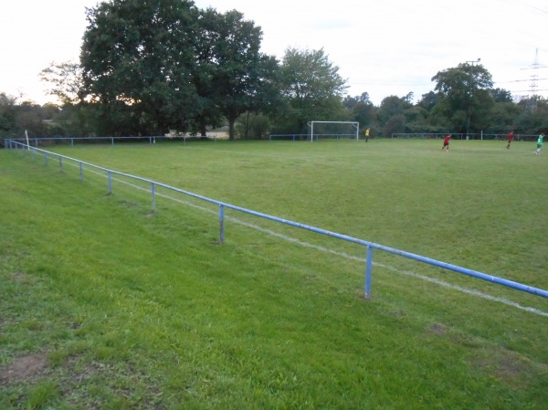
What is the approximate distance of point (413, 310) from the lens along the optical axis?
17.9ft

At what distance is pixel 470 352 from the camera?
4.44 m

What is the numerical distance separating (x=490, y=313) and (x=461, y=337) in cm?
95

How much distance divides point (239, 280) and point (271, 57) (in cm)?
4981

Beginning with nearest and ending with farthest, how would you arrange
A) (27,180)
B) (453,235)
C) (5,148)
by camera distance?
(453,235), (27,180), (5,148)

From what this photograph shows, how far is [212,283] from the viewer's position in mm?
6062

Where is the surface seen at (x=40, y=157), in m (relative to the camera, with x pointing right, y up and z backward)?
(-13.22, 2.69, -24.19)

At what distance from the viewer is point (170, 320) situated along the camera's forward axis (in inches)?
182

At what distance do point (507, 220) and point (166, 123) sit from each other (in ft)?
139

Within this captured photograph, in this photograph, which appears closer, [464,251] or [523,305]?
[523,305]

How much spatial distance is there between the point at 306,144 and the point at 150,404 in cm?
4353

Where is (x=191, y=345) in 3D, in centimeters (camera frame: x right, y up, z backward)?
(-80, -136, -411)

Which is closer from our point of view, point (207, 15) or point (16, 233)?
point (16, 233)

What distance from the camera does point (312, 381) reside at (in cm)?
367

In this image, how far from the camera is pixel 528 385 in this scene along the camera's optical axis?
384 centimetres

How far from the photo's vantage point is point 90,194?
42.9ft

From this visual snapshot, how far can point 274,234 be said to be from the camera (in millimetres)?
9320

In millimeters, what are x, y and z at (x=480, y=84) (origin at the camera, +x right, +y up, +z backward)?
(34615, 20173, -71438)

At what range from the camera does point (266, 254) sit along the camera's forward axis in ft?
25.5

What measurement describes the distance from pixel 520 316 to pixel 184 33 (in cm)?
4416

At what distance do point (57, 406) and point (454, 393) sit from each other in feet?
10.4

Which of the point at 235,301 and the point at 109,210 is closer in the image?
the point at 235,301

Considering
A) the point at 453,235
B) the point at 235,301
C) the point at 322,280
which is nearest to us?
the point at 235,301
